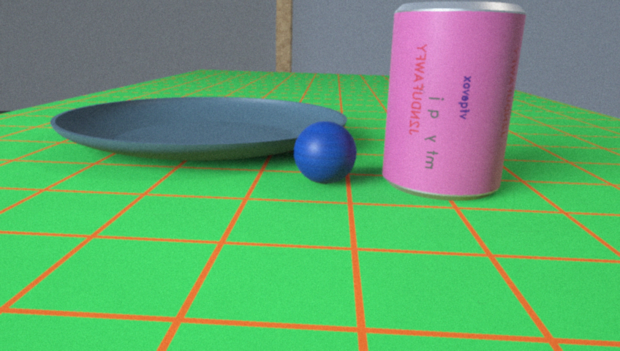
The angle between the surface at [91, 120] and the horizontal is 28°.
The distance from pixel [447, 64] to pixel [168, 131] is 10.7 inches.
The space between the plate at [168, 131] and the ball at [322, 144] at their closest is 0.5 inches.
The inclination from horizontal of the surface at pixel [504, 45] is 90°.
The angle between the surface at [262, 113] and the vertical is 68°.
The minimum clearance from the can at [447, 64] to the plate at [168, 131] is 2.0 inches.
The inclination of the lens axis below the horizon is 17°.
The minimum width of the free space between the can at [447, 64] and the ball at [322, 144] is 0.7 inches.
